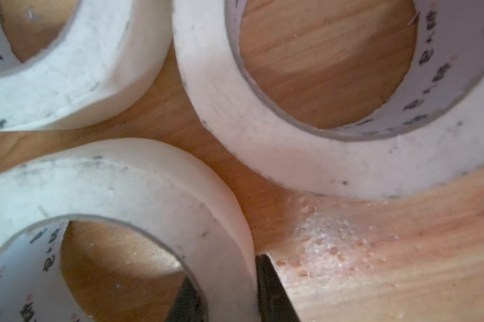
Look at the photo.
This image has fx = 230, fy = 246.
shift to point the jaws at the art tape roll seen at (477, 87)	2.8 in to the right, 2.8 in up
